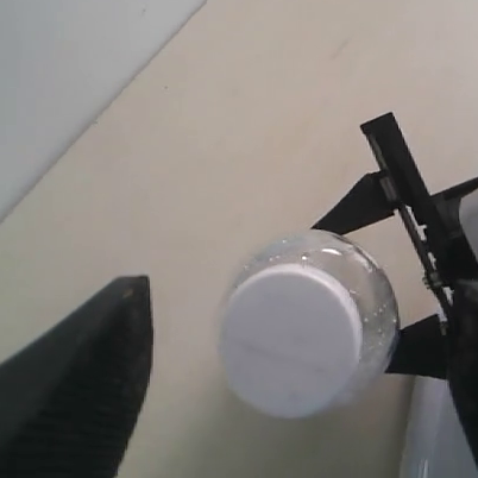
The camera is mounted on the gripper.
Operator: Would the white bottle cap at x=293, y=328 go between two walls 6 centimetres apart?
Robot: Yes.
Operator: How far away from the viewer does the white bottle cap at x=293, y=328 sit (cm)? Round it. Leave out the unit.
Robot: 15
